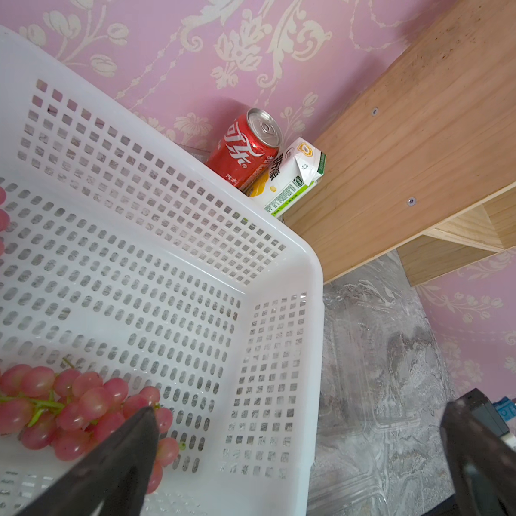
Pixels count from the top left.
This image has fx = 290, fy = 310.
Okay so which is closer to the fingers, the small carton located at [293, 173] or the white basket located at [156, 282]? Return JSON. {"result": "white basket"}
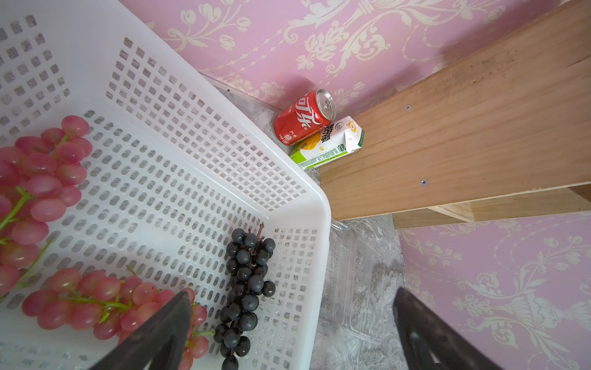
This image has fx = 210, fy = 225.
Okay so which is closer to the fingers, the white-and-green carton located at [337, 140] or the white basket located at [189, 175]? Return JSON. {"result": "white basket"}
